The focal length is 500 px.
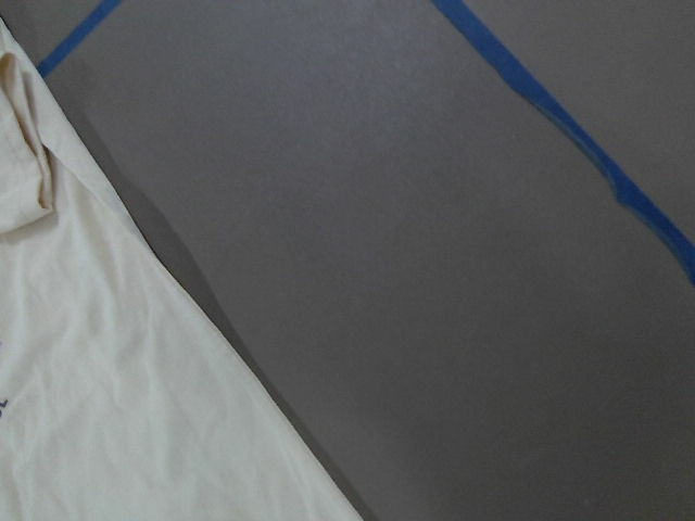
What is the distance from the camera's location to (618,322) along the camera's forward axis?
7.76 inches

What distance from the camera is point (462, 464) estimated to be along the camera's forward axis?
8.21 inches

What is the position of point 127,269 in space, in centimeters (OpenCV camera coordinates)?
(-11.5, 0.6, 26.1)

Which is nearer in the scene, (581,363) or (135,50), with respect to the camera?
(581,363)

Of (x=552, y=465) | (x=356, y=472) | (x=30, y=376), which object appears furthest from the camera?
(x=30, y=376)

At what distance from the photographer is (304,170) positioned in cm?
24.1

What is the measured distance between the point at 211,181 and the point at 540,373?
178 millimetres

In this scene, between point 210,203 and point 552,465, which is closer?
point 552,465

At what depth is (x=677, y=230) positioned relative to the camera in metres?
0.19

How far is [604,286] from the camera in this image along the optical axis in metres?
0.20

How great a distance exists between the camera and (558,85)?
21.1 centimetres

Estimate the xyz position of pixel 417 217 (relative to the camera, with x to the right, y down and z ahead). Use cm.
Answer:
(3.1, -1.8, 22.3)

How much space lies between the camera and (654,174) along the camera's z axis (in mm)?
198

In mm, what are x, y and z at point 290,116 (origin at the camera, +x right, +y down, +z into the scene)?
(-29, -70, 246)

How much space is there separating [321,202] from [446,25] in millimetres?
98

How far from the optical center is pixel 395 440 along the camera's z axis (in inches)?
8.54

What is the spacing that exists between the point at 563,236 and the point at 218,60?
18.9 cm

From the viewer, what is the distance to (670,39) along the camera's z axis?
0.661 ft

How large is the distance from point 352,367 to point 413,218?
2.84 inches

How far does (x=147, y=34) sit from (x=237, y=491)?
24.2 cm

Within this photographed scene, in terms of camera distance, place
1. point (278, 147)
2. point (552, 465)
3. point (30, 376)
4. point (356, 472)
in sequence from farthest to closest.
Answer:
point (30, 376) > point (278, 147) > point (356, 472) > point (552, 465)

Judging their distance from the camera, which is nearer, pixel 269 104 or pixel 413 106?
pixel 413 106

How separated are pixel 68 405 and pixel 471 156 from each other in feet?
0.79
